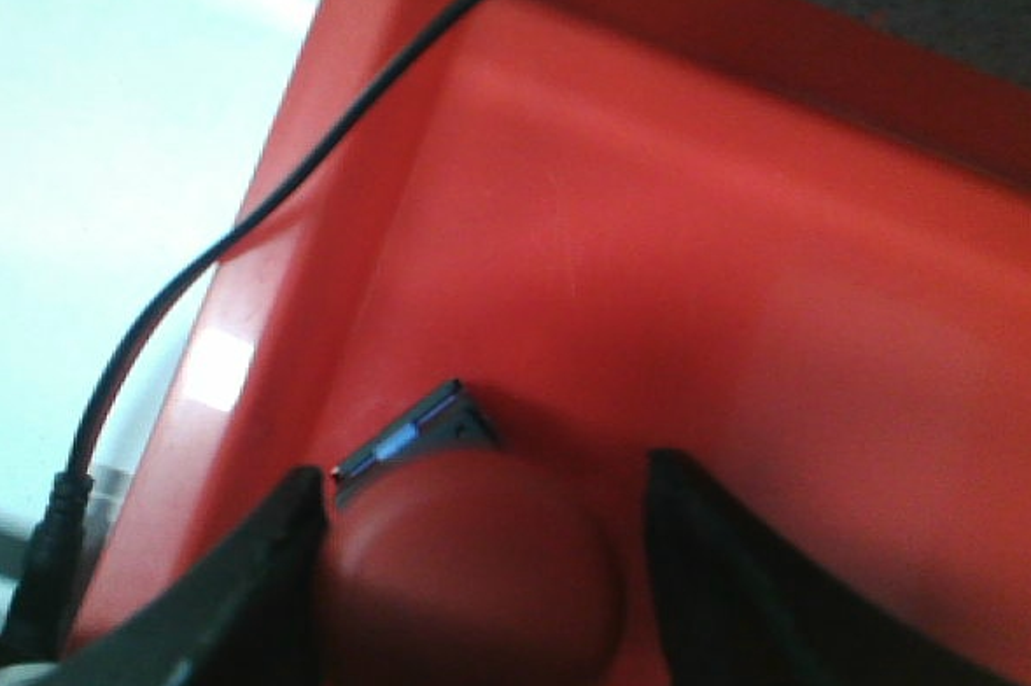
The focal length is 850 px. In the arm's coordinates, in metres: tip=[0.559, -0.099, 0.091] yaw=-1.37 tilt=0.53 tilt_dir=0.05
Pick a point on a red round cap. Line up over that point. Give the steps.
Red round cap: at (469, 604)
Spot straight below the gripper: (497, 526)
Gap right in the image ≈ -0.006 m
Gap up in the image ≈ -0.007 m
Image right, in the arm's axes = (cos(yaw), sin(yaw)) = (cos(-1.37), sin(-1.37)) = (0.199, -0.980)
Image up, in the arm's axes = (-sin(yaw), cos(yaw)) = (0.980, 0.199)
Move = gap right · image right + gap up · image up = -0.006 · (0.199, -0.980) + (-0.007) · (0.980, 0.199) = (-0.008, 0.004) m
Target = tip + move = (0.559, -0.099) + (-0.008, 0.004) = (0.551, -0.095) m
Length of the move = √((-0.008)² + 0.004²) = 0.009 m
Lined up already (within 0.02 m)? 0.009 < 0.02, so yes
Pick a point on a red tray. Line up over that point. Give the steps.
Red tray: at (674, 207)
Spot straight below the gripper: (497, 526)
Gap right in the image ≈ 0.046 m
Gap up in the image ≈ 0.059 m
Image right, in the arm's axes = (cos(yaw), sin(yaw)) = (cos(-1.37), sin(-1.37)) = (0.199, -0.980)
Image up, in the arm's axes = (-sin(yaw), cos(yaw)) = (0.980, 0.199)
Move = gap right · image right + gap up · image up = 0.046 · (0.199, -0.980) + 0.059 · (0.980, 0.199) = (0.067, -0.033) m
Target = tip + move = (0.559, -0.099) + (0.067, -0.033) = (0.626, -0.132) m
Length of the move = √(0.067² + (-0.033)²) = 0.075 m
Lined up already (within 0.02 m)? 0.075 ≥ 0.02, so no
